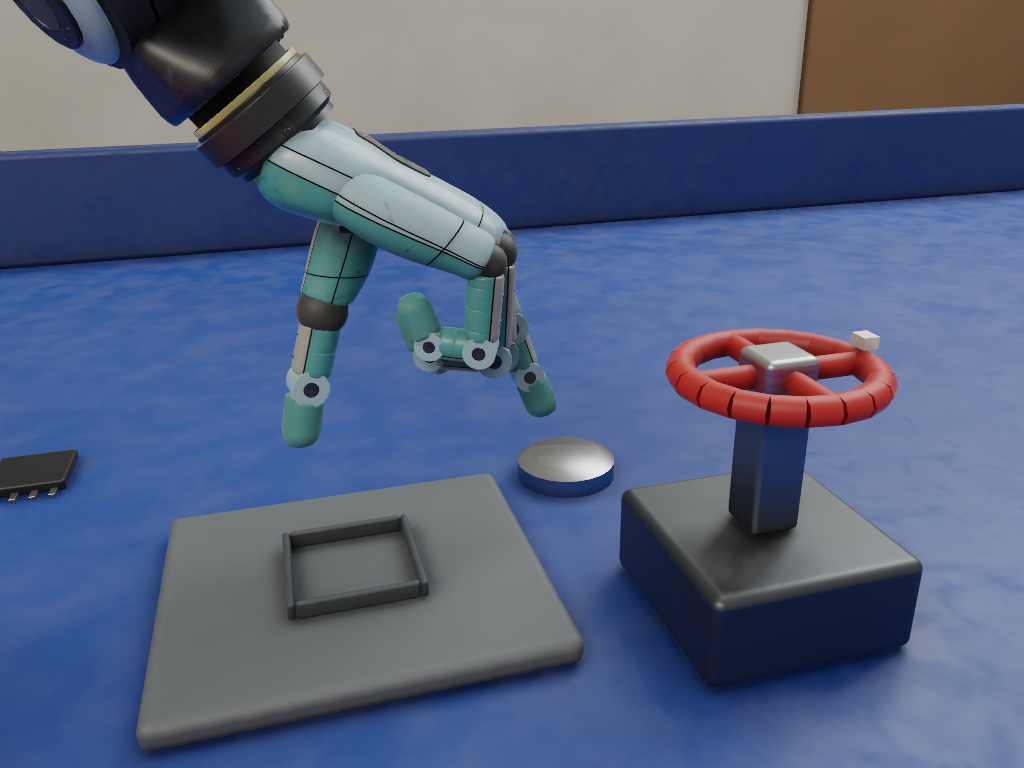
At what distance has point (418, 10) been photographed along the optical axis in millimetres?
1894

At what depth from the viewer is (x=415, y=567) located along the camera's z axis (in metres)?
0.44

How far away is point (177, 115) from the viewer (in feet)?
1.20

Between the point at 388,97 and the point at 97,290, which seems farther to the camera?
the point at 388,97

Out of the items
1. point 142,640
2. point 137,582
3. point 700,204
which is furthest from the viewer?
point 700,204

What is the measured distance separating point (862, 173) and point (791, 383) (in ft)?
4.02

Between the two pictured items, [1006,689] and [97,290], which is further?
[97,290]

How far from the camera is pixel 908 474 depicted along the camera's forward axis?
0.57m

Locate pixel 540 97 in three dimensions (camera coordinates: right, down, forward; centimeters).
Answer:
(6.8, -68.4, 203.6)

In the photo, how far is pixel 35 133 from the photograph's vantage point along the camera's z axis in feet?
5.83

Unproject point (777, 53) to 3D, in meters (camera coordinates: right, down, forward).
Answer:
(0.672, -0.836, 2.158)

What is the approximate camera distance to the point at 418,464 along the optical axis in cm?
60.2

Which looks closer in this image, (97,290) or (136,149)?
(97,290)

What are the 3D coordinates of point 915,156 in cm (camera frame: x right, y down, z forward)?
(69.6, -39.2, 147.0)

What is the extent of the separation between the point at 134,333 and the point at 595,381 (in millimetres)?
490

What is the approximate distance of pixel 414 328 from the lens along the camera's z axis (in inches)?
16.04

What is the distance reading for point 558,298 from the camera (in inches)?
38.45

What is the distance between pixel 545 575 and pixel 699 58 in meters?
1.94

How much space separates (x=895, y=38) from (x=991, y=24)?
296 millimetres

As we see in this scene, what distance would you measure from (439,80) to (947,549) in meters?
1.72

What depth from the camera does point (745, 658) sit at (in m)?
0.38

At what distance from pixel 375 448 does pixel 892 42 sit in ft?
7.01

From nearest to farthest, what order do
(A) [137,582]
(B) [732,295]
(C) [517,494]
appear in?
(A) [137,582] < (C) [517,494] < (B) [732,295]
